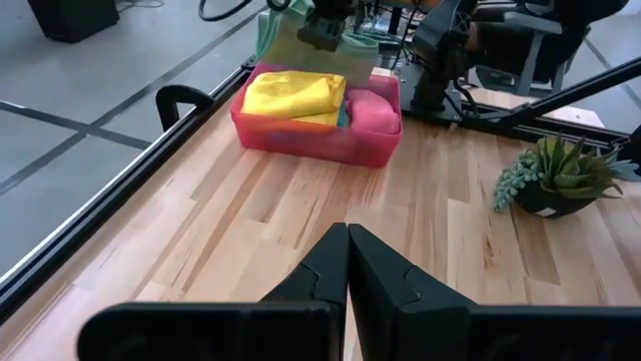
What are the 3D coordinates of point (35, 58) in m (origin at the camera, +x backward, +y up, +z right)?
(-2.405, 0.937, -2.152)

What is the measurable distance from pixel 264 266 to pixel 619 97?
3285mm

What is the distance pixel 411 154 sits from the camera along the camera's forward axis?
1.732 ft

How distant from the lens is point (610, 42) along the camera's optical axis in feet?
10.941

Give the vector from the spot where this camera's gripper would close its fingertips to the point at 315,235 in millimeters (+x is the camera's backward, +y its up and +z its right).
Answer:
(-290, -44, -19)

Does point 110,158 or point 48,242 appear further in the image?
point 110,158

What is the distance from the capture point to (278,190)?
44.9 cm

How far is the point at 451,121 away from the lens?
581 millimetres

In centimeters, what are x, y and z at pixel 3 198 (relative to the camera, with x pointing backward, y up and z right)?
(-146.3, -6.4, -145.4)

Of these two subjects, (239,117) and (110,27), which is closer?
(239,117)

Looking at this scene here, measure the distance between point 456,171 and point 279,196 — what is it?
27.7 centimetres

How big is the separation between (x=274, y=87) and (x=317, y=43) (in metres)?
0.089

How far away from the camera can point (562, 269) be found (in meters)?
0.389

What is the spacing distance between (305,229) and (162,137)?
0.269 meters

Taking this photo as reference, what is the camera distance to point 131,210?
1.323ft

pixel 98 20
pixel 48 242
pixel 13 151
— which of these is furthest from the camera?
pixel 98 20

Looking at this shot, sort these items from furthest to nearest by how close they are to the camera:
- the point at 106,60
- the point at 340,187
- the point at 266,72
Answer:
1. the point at 106,60
2. the point at 266,72
3. the point at 340,187

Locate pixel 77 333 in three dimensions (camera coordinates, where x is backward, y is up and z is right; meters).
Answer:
(-0.307, -0.143, -0.235)

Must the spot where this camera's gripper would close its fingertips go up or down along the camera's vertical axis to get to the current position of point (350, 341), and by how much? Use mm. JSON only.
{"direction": "down", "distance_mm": 133}

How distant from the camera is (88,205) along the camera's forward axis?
384 millimetres

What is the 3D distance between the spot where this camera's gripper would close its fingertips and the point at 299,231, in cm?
29.7

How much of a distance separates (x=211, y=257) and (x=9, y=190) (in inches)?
69.09

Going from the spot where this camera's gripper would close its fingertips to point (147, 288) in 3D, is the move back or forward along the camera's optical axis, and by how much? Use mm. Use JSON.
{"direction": "forward", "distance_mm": 223}

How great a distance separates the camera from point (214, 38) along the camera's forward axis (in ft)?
9.658

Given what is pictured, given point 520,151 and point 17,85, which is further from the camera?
point 17,85

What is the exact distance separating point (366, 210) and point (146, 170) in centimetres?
30.3

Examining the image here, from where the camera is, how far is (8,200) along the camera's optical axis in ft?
4.793
